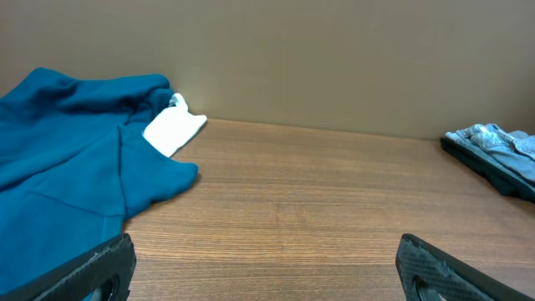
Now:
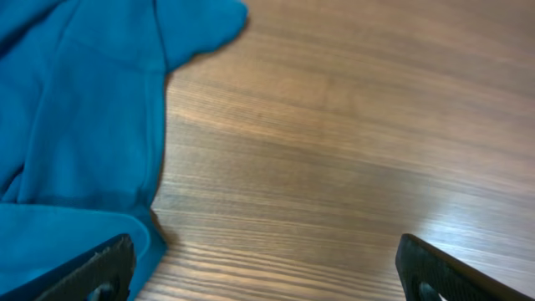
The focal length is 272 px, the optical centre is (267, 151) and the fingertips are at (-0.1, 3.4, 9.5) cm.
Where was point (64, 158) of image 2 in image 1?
out of view
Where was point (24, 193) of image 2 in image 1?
out of view
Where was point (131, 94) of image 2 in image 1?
[87, 236]
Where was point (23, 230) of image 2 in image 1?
out of view
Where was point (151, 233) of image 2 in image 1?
out of view
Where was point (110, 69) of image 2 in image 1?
[70, 215]
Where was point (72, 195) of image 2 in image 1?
out of view
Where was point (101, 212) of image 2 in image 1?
out of view
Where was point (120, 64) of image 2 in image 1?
[81, 211]
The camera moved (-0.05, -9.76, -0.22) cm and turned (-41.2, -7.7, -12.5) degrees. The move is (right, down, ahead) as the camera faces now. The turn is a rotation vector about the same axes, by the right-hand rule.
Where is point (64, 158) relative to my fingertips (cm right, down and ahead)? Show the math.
In image 1: out of view, so can't triangulate
Estimated depth ≈ 23.6 cm
Right of the camera ≈ -17.8 cm
Down from the camera ≈ 0.6 cm
Offset = (right, down, depth) - fingertips = (-17.8, 0.6, 23.6) - (-0.1, 3.4, 9.5) = (-17.7, -2.8, 14.1) cm
Between the fingers? no
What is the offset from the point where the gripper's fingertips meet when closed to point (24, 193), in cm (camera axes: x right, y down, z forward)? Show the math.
In image 1: out of view, so can't triangulate
Estimated depth ≈ 21.2 cm
Right of the camera ≈ -19.2 cm
Down from the camera ≈ 3.4 cm
Offset = (right, down, depth) - fingertips = (-19.2, 3.4, 21.2) - (-0.1, 3.4, 9.5) = (-19.1, 0.0, 11.7) cm
Between the fingers? no
